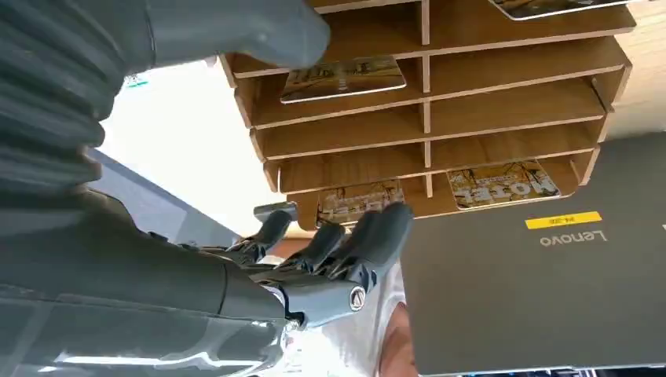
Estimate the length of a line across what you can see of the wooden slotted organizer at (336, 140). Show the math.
Physical size ≈ 20.5 cm
Edges: (245, 122), (627, 79)
Apparent size = √((627 − 245)² + (122 − 79)²) = 384 px
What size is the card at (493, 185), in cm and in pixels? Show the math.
Physical size ≈ 5.3 cm
Edges: (452, 191), (549, 178)
Apparent size = √((549 − 452)² + (191 − 178)²) = 98 px
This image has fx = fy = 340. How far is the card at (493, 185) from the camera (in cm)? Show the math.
Depth = focal length × physical size ÷ apparent size = 340 × 5.3 ÷ 98 = 18.4 cm
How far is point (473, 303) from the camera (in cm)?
33.2
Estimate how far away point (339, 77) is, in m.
0.160
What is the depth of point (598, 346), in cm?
28.3
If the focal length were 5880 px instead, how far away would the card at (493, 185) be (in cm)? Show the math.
Depth = focal length × physical size ÷ apparent size = 5880 × 5.3 ÷ 98 = 318.0 cm
